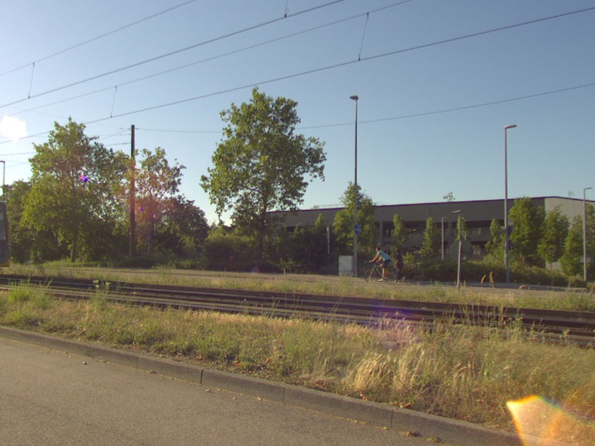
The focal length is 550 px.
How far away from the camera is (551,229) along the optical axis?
47.9 metres

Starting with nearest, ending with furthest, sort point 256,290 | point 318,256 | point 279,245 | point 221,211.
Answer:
point 256,290
point 318,256
point 221,211
point 279,245

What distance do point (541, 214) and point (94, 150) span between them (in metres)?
36.2

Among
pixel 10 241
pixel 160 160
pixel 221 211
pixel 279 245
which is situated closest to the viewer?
pixel 10 241

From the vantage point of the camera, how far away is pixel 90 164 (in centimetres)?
4883

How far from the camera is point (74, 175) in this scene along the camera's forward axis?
52.1m

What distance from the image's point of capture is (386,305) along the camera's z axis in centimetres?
1404

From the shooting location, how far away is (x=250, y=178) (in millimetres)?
36024

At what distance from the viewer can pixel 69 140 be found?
48687mm

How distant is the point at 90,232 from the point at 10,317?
133 ft

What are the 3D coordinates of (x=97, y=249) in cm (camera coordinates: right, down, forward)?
(-1857, 241, 4938)

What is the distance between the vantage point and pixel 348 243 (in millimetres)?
35995

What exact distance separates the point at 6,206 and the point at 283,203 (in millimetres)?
16837

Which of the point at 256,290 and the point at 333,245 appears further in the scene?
the point at 333,245

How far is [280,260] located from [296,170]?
5.53 meters

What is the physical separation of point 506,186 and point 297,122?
1268 cm

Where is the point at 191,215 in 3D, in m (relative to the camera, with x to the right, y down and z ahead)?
(-8.25, -0.62, 42.40)

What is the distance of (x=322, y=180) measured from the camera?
117 feet

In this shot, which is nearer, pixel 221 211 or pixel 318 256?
pixel 318 256

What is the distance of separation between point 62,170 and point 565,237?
42.0 metres

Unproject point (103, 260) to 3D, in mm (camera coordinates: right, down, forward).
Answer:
(-17116, 3184, 47074)

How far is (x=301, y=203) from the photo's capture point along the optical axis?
115 feet

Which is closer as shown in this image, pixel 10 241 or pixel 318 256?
pixel 10 241
